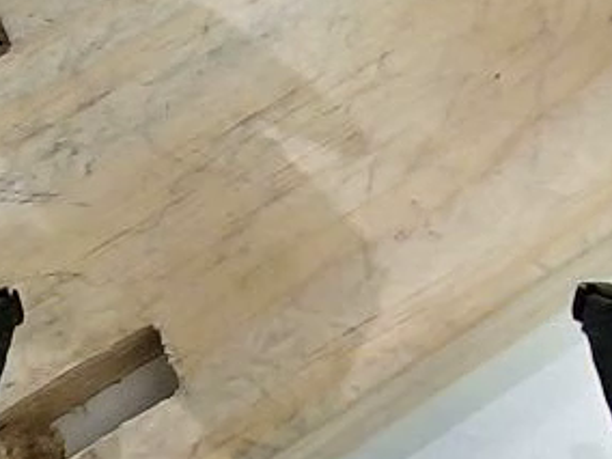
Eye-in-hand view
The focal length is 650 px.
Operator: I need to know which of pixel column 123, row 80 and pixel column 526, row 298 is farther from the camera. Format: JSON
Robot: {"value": "pixel column 123, row 80"}
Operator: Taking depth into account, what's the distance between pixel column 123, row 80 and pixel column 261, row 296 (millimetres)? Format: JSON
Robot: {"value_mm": 61}
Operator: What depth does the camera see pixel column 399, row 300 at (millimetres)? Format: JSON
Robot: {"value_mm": 110}
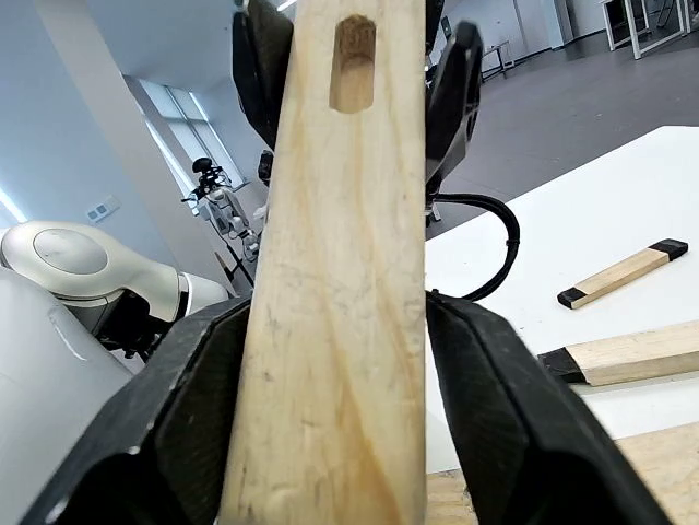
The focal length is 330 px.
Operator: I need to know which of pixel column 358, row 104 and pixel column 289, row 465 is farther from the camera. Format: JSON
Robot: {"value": "pixel column 358, row 104"}
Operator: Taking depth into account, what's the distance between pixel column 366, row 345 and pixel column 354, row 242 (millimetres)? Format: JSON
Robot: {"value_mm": 25}
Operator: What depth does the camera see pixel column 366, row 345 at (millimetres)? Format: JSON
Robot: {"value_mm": 73}
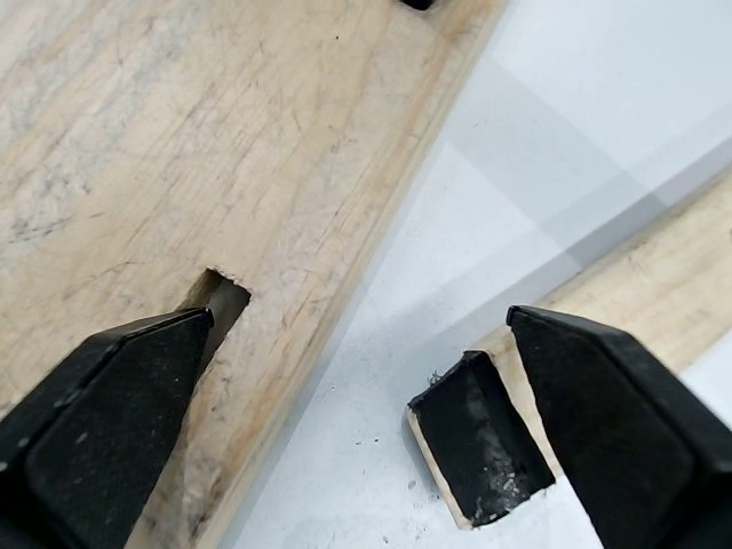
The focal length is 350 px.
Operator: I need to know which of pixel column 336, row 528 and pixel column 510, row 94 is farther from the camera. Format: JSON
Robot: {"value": "pixel column 510, row 94"}
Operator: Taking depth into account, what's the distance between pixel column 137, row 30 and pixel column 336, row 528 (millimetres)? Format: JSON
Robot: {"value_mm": 166}
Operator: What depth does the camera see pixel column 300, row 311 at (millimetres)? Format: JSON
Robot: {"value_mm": 94}
